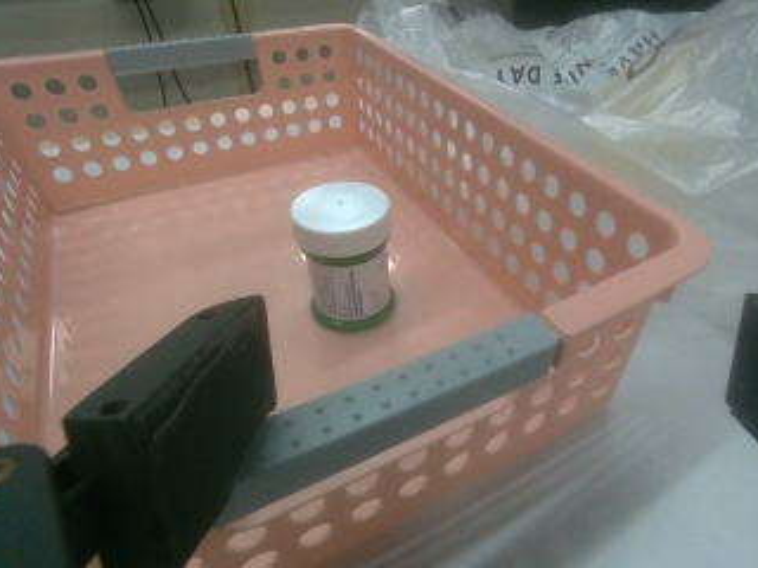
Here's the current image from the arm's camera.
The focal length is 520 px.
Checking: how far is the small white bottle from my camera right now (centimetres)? 20.7 cm
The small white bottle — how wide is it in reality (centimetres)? 3.3 cm
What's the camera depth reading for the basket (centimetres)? 30.9 cm
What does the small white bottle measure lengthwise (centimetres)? 6.4 cm
